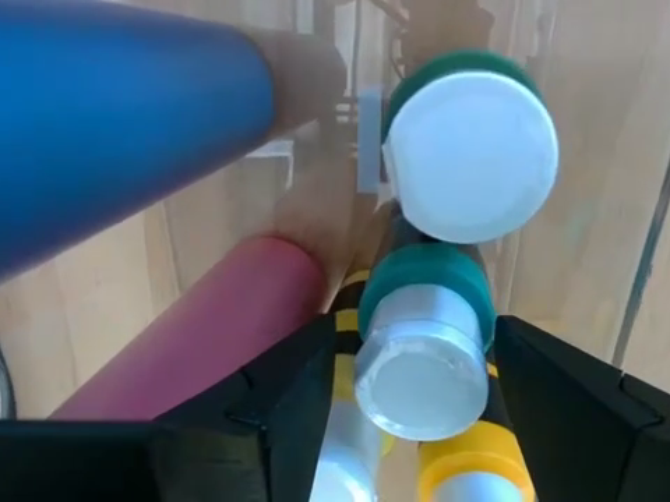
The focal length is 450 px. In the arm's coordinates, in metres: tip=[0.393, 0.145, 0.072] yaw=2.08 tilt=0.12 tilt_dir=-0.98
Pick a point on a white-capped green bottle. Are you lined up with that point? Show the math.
White-capped green bottle: pixel (422, 377)
Going straight down, the gripper lands at: (414, 334)
Offset right in the picture: about 0.002 m
Offset up in the picture: about 0.004 m
Picture right, in the arm's axes = (cos(yaw), sin(yaw)) = (cos(2.08), sin(2.08)) = (-0.487, 0.873)
Picture up, in the arm's axes = (-sin(yaw), cos(yaw)) = (-0.873, -0.487)
Move = offset right * picture right + offset up * picture up = 0.002 * (-0.487, 0.873) + 0.004 * (-0.873, -0.487) = (-0.004, 0.000) m
New position = tip + move = (0.393, 0.145) + (-0.004, 0.000) = (0.389, 0.145) m
Distance to move = sqrt((-0.004)^2 + 0.000^2) = 0.004 m
Lined up (within 0.02 m)? 0.004 < 0.02, so yes
